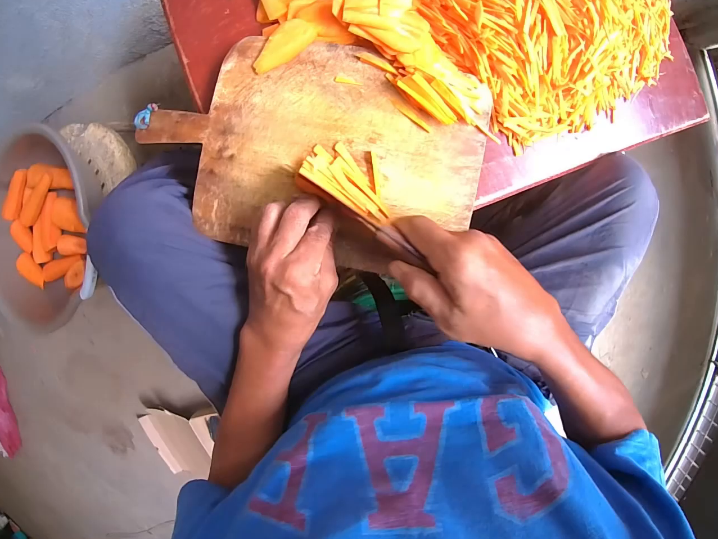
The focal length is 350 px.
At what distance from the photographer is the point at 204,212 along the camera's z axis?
0.339 meters

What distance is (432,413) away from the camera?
0.258 meters

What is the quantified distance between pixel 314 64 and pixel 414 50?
10.4 centimetres

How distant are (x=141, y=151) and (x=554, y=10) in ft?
2.857

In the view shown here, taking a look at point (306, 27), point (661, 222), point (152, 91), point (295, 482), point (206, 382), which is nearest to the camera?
point (295, 482)

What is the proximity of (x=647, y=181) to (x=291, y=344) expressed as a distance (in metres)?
0.485

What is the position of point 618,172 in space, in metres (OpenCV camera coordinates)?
(0.334, -0.125, 0.337)

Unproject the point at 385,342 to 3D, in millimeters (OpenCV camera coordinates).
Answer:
(30, 83, 384)

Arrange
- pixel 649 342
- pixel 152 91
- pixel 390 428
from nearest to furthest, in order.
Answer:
1. pixel 390 428
2. pixel 152 91
3. pixel 649 342

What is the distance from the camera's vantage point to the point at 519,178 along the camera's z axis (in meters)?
0.374

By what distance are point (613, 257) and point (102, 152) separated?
2.603 ft

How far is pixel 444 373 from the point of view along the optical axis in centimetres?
30.6

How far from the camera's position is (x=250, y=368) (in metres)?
0.319

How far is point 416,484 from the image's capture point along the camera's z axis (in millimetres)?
202

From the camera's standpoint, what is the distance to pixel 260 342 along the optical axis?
31.2 cm

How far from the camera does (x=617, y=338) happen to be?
36.27 inches

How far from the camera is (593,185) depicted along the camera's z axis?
36.0 centimetres

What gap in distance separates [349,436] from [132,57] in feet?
3.254

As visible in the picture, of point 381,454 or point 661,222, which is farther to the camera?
point 661,222

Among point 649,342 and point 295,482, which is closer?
point 295,482

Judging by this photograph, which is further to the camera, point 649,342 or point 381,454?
point 649,342

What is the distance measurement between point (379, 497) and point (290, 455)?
9.2 centimetres

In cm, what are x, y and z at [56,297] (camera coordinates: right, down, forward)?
(-56.1, 4.9, 45.4)
